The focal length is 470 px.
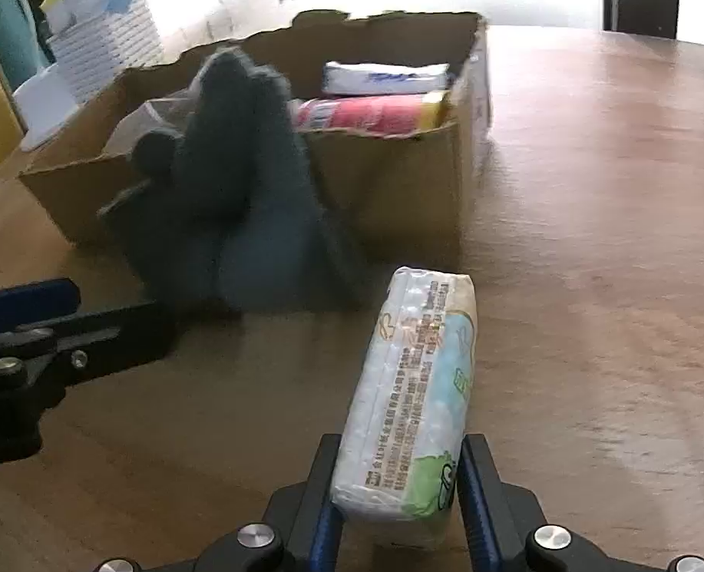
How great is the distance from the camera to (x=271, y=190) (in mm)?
152

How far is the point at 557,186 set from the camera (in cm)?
20.5

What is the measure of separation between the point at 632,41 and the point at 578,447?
0.38 metres

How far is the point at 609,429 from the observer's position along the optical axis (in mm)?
125

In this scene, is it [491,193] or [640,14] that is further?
[640,14]

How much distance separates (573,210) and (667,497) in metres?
0.13

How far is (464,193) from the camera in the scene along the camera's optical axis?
168 millimetres

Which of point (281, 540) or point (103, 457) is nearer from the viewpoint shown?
point (281, 540)

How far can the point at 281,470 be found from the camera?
144 millimetres

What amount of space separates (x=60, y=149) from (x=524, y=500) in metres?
0.31

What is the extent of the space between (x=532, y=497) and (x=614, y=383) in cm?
7.1

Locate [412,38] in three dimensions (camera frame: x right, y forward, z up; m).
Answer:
(0.028, 0.223, 0.130)

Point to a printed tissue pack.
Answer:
[421,373]

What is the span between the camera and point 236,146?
5.91 inches

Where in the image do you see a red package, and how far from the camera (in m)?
[370, 115], 0.168 m

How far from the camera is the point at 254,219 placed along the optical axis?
159 millimetres

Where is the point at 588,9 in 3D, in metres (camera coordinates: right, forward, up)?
(0.238, 0.395, 0.301)

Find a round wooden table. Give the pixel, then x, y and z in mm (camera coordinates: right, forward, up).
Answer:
(676, 312), at (119, 145, -8)

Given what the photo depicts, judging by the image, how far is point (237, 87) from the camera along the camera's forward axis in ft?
0.47

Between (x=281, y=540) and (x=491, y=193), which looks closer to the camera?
(x=281, y=540)
